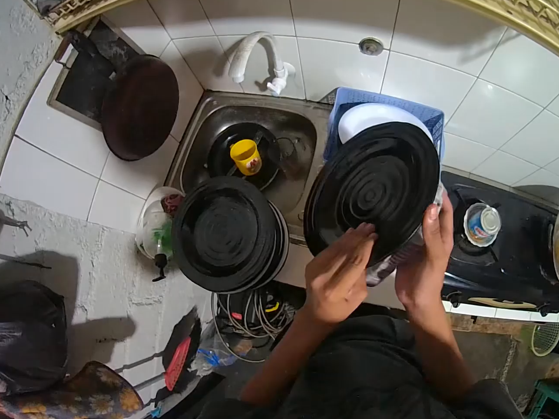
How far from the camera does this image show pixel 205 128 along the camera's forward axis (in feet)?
2.752

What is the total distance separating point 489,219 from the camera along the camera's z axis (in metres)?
0.549

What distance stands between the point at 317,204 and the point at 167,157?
551 millimetres

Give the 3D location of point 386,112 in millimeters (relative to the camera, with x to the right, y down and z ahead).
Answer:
(255, -238, 583)

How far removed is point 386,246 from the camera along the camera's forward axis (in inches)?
12.87

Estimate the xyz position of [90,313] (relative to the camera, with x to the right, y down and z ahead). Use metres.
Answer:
(-0.510, 0.269, 0.542)

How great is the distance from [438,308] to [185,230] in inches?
19.74

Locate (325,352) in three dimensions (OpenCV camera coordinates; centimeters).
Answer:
(7.5, 25.0, 41.5)

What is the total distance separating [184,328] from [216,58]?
39.65 inches

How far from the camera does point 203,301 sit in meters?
1.207

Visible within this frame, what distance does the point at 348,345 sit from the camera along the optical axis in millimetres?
430

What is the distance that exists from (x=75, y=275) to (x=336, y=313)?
0.593 meters

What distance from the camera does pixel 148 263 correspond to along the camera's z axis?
781mm

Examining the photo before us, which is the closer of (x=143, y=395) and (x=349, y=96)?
(x=349, y=96)

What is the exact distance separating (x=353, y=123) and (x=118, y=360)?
95.8 cm

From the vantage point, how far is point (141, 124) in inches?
21.41

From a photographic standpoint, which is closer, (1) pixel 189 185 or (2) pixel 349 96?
(2) pixel 349 96

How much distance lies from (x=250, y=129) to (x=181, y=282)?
0.652m

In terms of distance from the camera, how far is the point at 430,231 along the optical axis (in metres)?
0.248

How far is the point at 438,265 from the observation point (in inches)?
9.81

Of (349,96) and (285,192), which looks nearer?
(349,96)
